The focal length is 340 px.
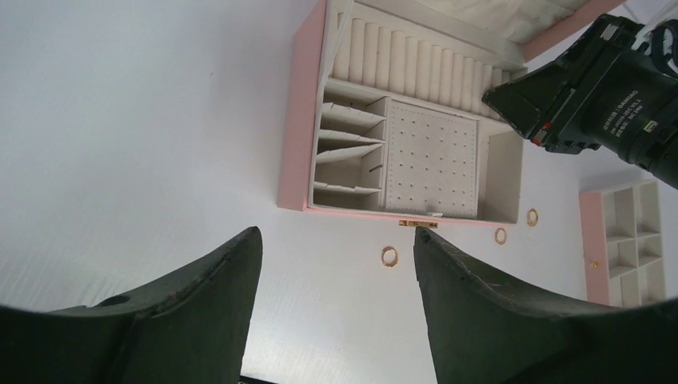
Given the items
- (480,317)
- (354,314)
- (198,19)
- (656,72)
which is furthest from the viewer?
(354,314)

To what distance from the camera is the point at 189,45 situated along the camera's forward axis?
294mm

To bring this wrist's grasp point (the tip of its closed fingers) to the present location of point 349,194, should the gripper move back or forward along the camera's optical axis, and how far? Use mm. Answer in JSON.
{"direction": "forward", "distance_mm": 133}

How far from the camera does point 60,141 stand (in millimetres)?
257

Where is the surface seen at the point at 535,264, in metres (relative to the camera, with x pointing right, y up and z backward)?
(0.274, -0.100, -0.481)

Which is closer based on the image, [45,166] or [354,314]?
[45,166]

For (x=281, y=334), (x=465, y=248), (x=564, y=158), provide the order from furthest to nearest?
1. (x=564, y=158)
2. (x=465, y=248)
3. (x=281, y=334)

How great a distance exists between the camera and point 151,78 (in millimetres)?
282

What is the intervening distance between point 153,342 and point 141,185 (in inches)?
10.05

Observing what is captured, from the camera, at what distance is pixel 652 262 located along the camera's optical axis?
573 mm

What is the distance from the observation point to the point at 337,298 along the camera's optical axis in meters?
0.355

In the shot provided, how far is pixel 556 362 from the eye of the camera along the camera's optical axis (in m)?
0.055

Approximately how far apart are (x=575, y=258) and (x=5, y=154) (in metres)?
0.669

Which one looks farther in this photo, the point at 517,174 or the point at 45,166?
the point at 517,174

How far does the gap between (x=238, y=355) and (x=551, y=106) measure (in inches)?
11.12

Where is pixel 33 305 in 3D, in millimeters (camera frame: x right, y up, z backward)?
(-227, -83, -252)

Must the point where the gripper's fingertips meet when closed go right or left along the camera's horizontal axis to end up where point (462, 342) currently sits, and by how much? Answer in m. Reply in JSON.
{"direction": "right", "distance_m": 0.033}

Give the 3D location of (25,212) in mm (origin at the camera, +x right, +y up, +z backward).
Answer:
(-231, -14, -249)

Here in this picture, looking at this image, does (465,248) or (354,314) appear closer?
(354,314)

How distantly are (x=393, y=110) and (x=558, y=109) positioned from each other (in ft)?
0.417

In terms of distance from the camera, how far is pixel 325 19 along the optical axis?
0.856 ft

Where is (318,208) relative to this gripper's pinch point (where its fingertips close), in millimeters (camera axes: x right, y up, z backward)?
(-15, 7, -105)

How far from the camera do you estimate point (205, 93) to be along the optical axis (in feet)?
0.984

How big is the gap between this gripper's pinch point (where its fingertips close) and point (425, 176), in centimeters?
17.6

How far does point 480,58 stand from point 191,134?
283mm

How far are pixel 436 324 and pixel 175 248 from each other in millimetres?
248

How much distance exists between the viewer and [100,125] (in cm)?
26.8
